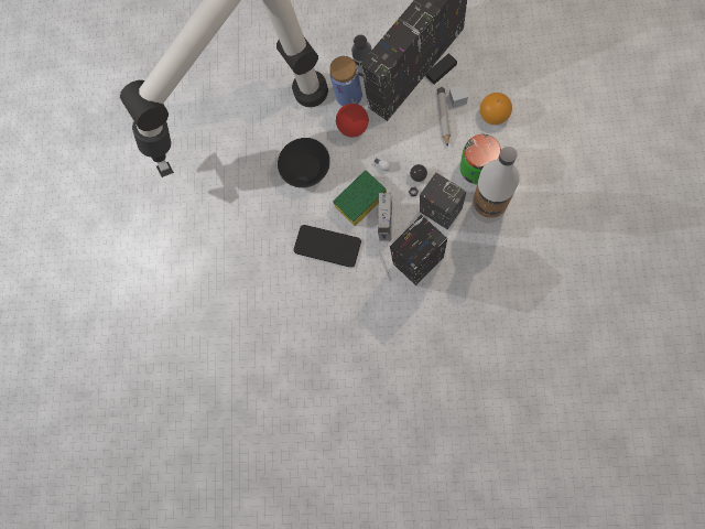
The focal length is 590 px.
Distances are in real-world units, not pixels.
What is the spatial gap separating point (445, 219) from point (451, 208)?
58 mm

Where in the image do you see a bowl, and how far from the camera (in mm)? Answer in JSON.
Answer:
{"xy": [303, 162], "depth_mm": 1394}

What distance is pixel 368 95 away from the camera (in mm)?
1339

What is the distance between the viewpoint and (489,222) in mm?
1312

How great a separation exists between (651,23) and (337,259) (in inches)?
36.42

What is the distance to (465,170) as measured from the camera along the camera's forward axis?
1295 millimetres

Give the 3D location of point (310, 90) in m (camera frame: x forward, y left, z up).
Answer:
(1.383, 0.100, 0.410)

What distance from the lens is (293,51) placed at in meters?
1.219

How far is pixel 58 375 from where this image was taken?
1351 mm

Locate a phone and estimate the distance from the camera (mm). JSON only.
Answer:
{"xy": [327, 246], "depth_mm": 1339}

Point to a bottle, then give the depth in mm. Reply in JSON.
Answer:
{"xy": [496, 186], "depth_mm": 1120}

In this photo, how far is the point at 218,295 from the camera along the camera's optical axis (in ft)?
4.431

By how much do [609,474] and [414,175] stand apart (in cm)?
74.4

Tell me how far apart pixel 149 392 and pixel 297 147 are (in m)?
0.660

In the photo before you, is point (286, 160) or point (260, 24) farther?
point (260, 24)

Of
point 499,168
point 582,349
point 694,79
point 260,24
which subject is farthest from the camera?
point 260,24

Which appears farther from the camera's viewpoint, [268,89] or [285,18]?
[268,89]

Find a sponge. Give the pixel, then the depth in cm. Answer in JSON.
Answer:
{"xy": [359, 197], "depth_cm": 132.2}

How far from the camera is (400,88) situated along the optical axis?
133.0cm

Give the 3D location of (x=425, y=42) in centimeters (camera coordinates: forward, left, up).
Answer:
(127.7, -16.0, 48.4)

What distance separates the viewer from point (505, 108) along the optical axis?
51.46 inches
